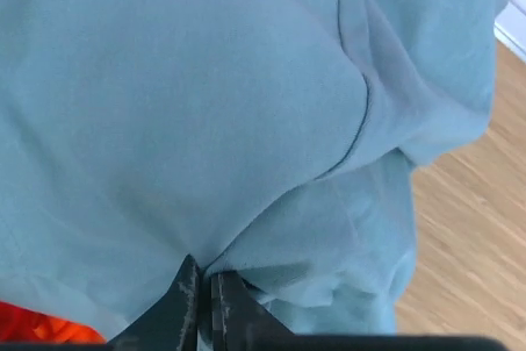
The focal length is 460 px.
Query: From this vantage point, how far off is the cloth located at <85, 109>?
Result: 14.7 cm
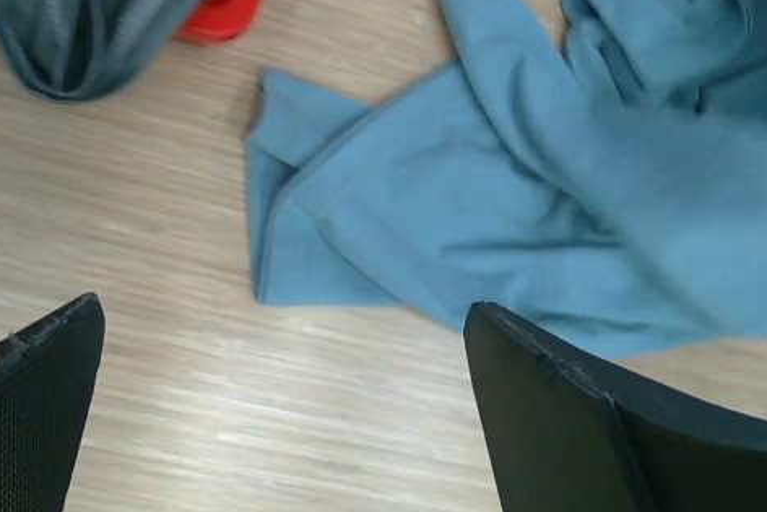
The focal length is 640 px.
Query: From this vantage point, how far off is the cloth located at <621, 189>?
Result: 34.2 cm
